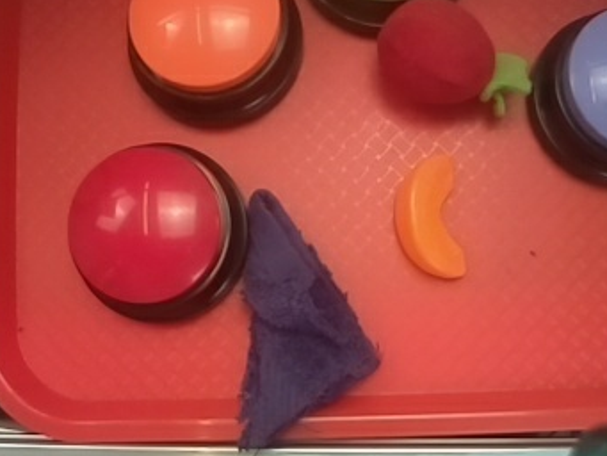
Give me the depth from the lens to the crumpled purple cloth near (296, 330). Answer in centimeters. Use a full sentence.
Relative to the camera, the crumpled purple cloth near (296, 330) sits at a depth of 26.4 cm.
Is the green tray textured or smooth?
The tray is red, and it's textured
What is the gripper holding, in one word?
Nothing
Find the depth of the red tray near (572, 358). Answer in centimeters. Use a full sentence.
The distance from the camera to the red tray near (572, 358) is 27.4 cm.
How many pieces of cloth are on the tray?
Just one
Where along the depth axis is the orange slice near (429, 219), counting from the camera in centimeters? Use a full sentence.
Seen from the camera, the orange slice near (429, 219) lies at a depth of 27.4 cm.
